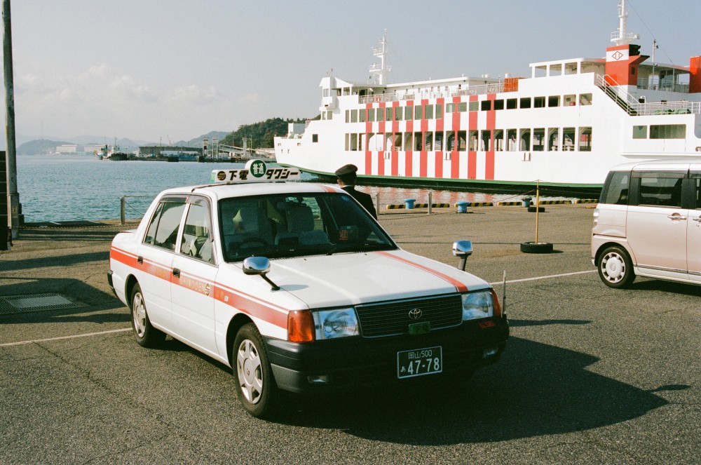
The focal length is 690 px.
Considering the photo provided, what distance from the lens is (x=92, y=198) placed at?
2110 inches

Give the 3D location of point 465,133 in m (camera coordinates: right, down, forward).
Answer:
(8.62, -7.43, 51.69)

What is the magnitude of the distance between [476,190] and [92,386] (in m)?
47.0

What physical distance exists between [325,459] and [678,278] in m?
6.79

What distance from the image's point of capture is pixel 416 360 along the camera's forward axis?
4.43 metres

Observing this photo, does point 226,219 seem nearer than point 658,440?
No

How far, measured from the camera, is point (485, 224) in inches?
838

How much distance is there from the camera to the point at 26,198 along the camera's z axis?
2142 inches

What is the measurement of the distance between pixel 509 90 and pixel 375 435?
4677 centimetres

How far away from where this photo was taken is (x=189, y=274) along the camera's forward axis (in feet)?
18.0

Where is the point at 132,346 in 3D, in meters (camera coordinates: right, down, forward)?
(-2.13, 1.11, 6.71)

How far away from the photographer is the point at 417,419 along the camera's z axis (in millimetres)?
4637

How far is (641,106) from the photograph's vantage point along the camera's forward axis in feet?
131

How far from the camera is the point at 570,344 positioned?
6.66 meters

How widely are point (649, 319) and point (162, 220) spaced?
17.9 ft

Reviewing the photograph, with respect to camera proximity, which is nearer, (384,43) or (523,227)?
(523,227)

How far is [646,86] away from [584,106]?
6.75 meters

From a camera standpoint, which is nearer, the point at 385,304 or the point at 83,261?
the point at 385,304

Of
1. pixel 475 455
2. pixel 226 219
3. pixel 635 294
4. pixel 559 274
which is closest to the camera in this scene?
pixel 475 455

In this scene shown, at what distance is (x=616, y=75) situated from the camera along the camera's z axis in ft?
139

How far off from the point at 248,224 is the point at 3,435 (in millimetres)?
2226

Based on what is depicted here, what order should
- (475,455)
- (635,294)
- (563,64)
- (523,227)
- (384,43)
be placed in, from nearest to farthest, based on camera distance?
(475,455) < (635,294) < (523,227) < (563,64) < (384,43)

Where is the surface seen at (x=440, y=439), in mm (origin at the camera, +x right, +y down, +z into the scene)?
(556, 1276, 4242)
